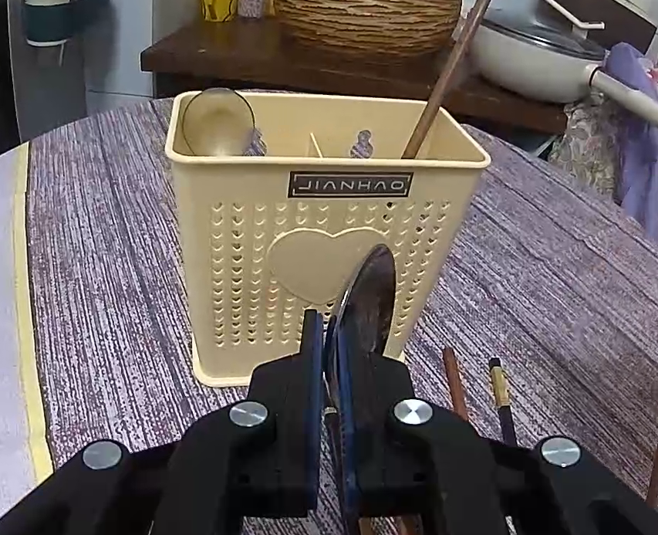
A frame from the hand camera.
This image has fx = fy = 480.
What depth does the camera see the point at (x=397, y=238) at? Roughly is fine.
221 millimeters
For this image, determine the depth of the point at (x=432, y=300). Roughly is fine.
356 millimeters
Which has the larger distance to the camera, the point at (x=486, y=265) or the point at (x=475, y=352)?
the point at (x=486, y=265)
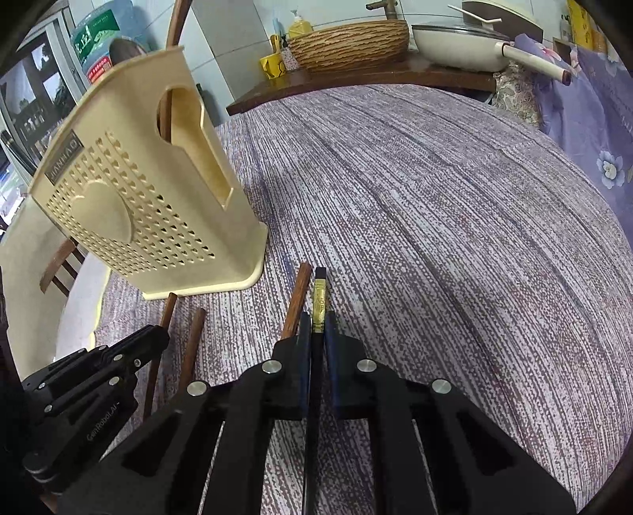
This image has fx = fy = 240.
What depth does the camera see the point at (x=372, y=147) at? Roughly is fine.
233 millimeters
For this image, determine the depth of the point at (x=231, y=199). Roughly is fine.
145 millimeters
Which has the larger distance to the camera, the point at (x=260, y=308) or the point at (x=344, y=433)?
the point at (x=260, y=308)
